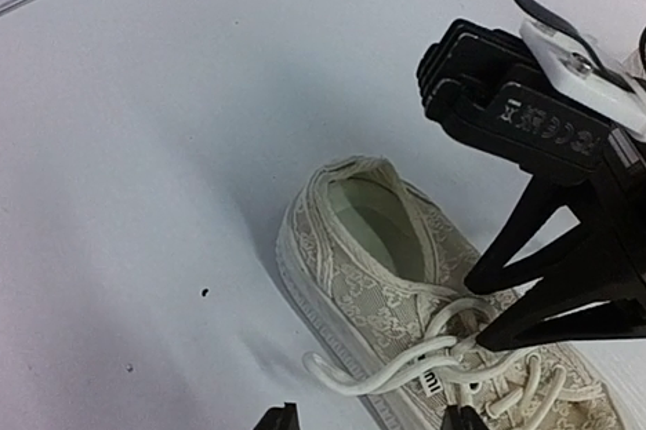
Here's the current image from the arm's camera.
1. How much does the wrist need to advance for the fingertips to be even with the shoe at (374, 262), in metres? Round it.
I'd say 0.10 m.
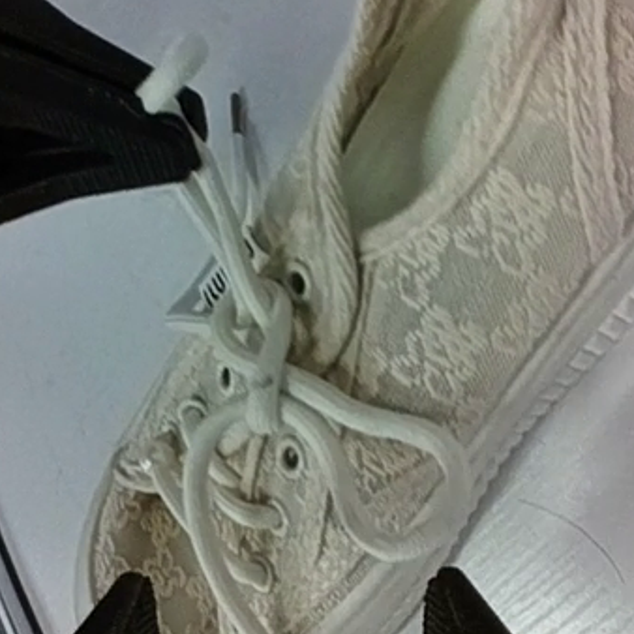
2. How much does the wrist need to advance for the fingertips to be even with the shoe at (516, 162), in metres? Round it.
I'd say 0.03 m.
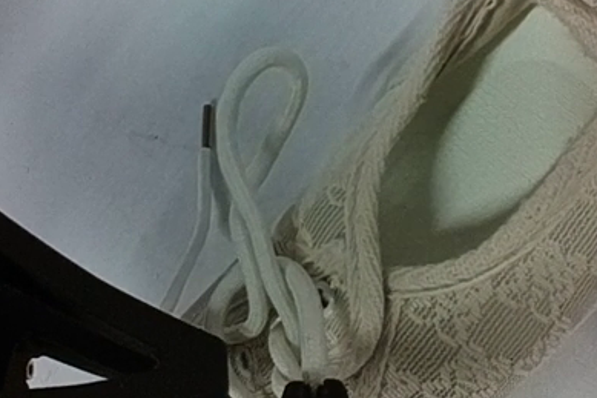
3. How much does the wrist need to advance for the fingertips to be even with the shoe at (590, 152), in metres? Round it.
I'd say 0.01 m.
